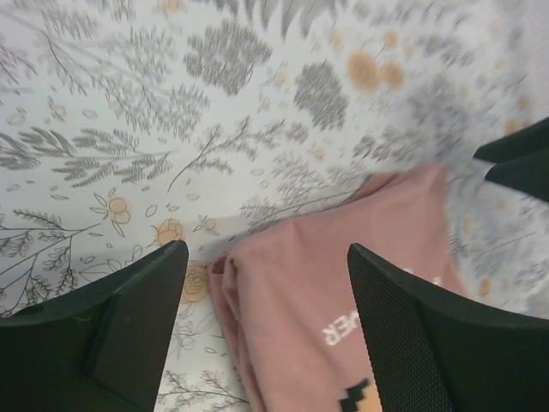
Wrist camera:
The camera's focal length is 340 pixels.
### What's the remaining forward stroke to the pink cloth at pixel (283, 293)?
25 millimetres

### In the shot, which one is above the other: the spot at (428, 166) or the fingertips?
The spot at (428, 166)

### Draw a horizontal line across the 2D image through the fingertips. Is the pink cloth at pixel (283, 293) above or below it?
Below

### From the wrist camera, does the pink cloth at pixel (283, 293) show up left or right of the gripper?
Right

